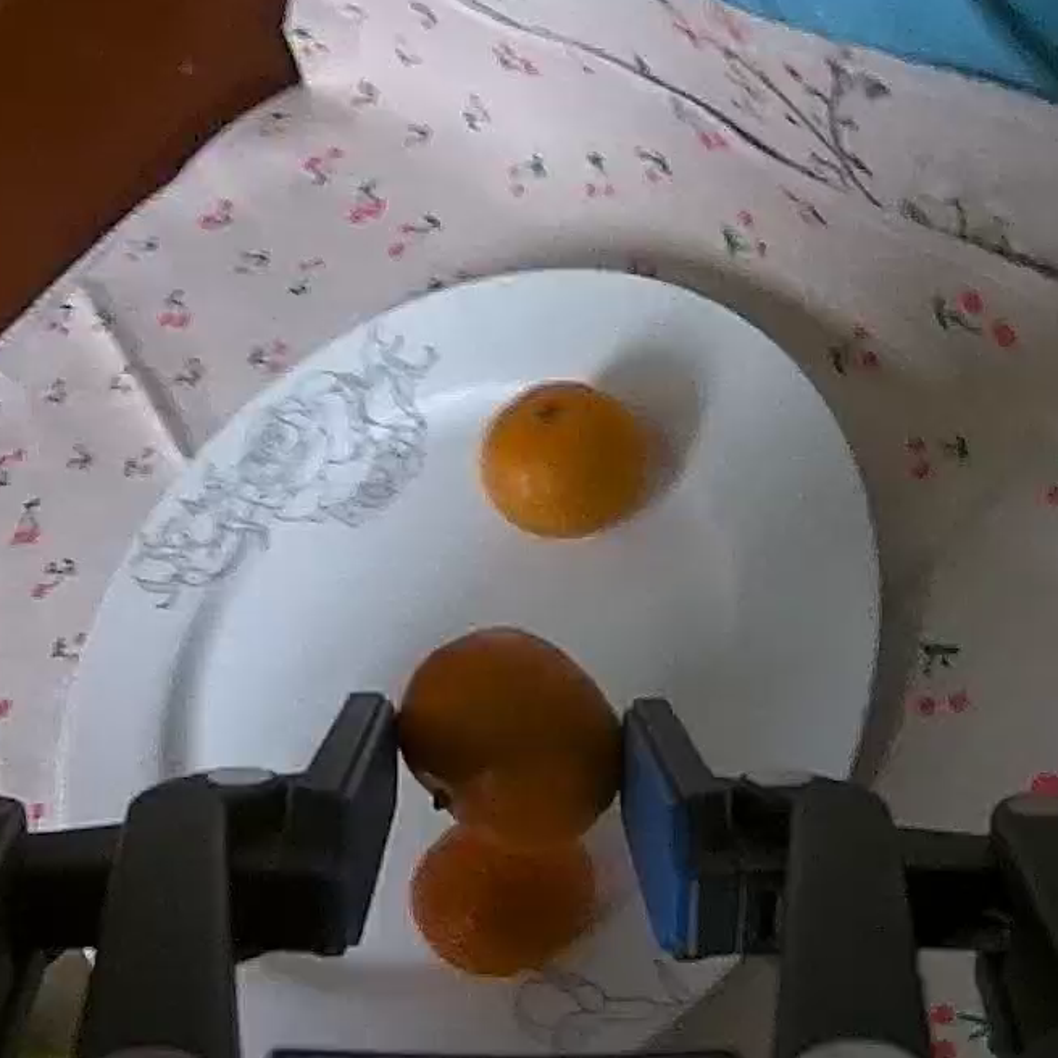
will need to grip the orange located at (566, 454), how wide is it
3.6 centimetres
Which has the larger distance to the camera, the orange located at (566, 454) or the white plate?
The white plate
